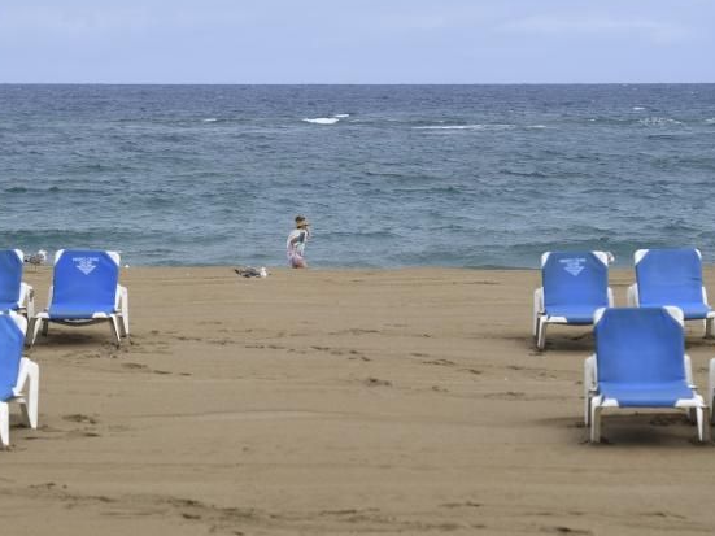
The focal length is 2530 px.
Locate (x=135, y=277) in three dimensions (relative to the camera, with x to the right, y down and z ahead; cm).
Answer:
(-277, 11, 3157)

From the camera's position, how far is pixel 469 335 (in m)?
23.6

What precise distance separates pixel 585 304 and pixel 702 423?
6.67 meters

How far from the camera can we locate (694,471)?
1460cm

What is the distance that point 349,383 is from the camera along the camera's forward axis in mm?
19310

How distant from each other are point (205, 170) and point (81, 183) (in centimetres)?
778

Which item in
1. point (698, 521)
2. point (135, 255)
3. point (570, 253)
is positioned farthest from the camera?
point (135, 255)

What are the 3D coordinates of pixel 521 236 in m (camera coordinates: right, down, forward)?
(3.03, -0.58, 47.06)

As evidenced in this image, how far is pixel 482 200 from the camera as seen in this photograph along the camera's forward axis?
5769 cm

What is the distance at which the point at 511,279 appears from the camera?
3116cm

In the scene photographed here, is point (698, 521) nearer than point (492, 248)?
Yes

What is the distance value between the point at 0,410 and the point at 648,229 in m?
34.4

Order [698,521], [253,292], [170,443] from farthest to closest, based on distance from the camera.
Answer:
[253,292]
[170,443]
[698,521]

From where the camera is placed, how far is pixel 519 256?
42.6 meters

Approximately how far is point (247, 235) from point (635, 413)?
3039cm

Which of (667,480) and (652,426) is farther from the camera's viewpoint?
(652,426)

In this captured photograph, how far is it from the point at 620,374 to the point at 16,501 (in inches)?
180

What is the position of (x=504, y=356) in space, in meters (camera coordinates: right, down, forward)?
(1.25, 0.75, 21.62)

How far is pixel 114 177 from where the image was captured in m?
66.9

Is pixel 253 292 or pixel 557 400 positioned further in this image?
pixel 253 292

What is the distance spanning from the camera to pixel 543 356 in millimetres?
21694

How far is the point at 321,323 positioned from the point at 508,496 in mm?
11111

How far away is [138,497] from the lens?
13.7 meters
